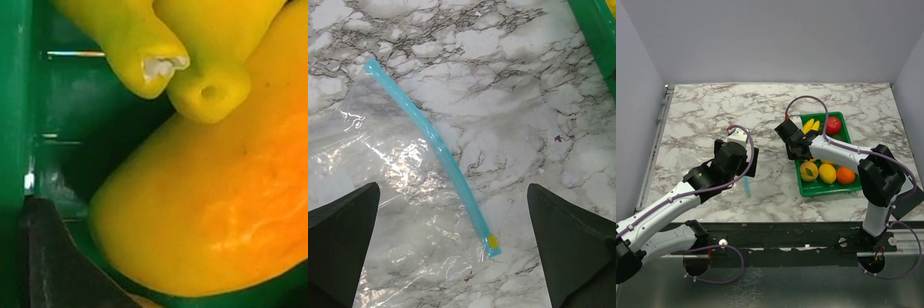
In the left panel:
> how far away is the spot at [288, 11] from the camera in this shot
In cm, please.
roughly 16.2cm
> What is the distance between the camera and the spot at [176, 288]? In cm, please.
roughly 16.0cm
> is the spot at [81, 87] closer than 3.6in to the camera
no
